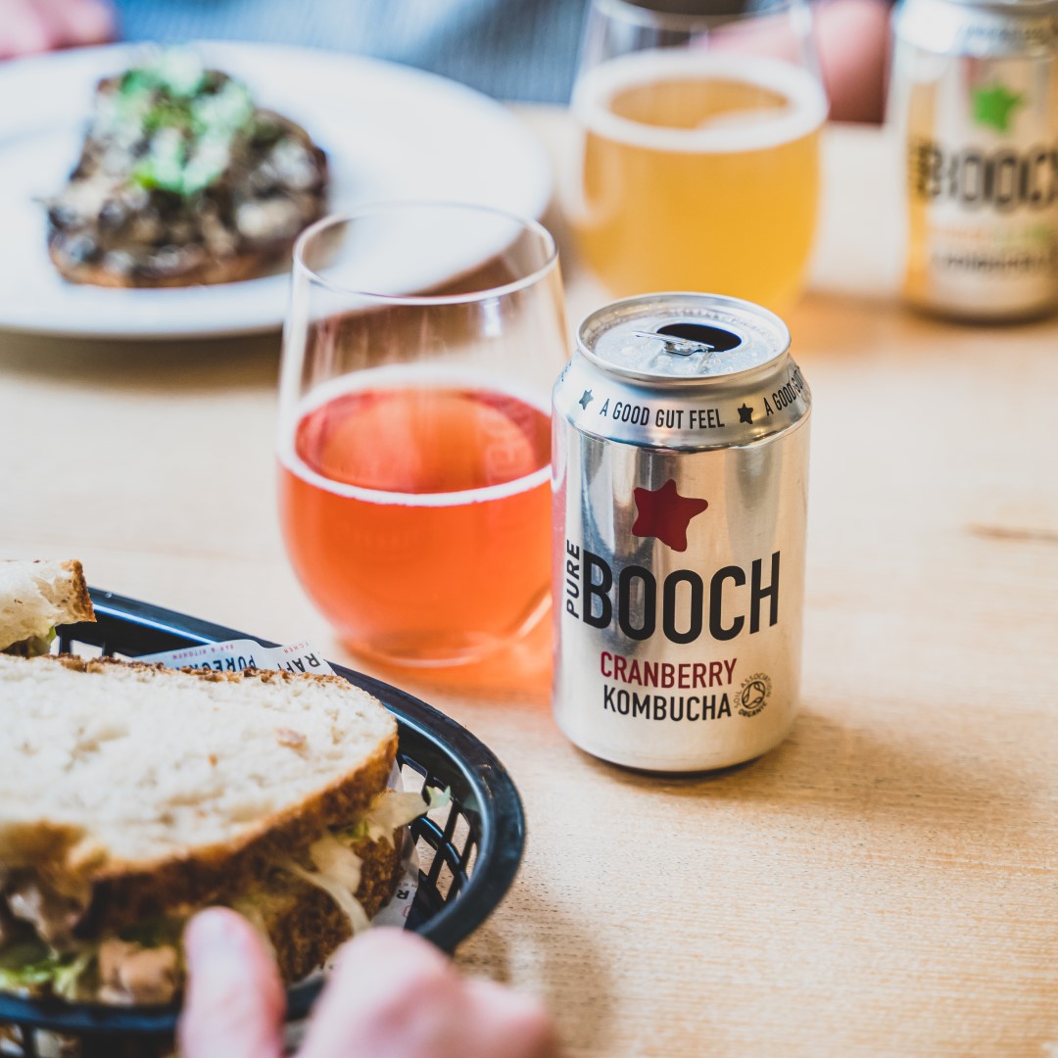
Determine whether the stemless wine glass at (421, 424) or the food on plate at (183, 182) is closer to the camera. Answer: stemless wine glass
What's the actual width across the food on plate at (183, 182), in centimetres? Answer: 11.5
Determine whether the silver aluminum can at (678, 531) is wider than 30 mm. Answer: yes
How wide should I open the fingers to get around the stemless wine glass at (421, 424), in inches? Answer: 3.0
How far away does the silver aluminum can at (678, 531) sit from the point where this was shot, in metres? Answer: 0.556
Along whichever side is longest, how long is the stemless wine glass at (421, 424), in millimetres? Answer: 130
